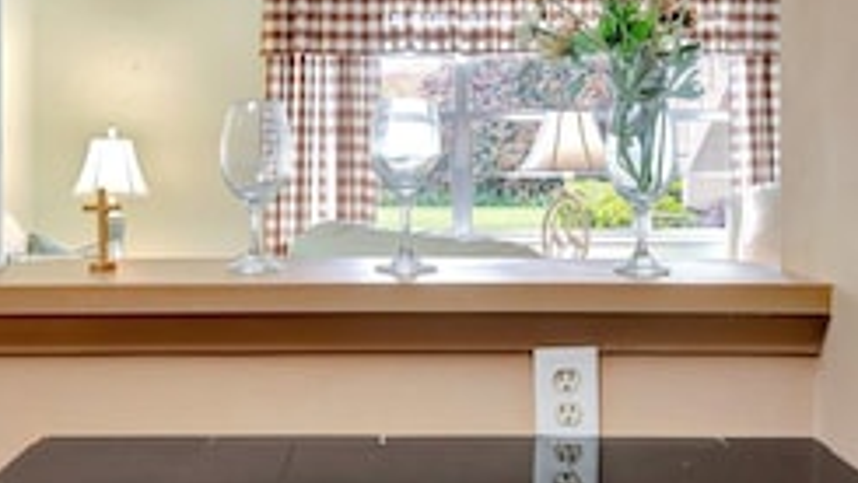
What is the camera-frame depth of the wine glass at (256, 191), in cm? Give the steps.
Opposite edges: (254, 99), (254, 274)
Real size parallel to the image plane ≈ 20.9 cm
Apparent size = 274 - 99 = 175 px
Focal length ≈ 1150 px
Depth = focal length × real size / apparent size = 1150 × 20.9 / 175 = 137.3 cm
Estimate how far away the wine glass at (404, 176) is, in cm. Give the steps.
Opposite edges: (406, 95), (406, 282)
Real size parallel to the image plane ≈ 21.9 cm
Apparent size = 282 - 95 = 187 px
Depth = focal length × real size / apparent size = 1150 × 21.9 / 187 = 134.7 cm
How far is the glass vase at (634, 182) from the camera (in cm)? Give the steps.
Opposite edges: (639, 90), (634, 278)
Real size parallel to the image plane ≈ 22.7 cm
Apparent size = √((639 - 634)² + (278 - 90)²) = 188 px
Depth = focal length × real size / apparent size = 1150 × 22.7 / 188 = 138.9 cm
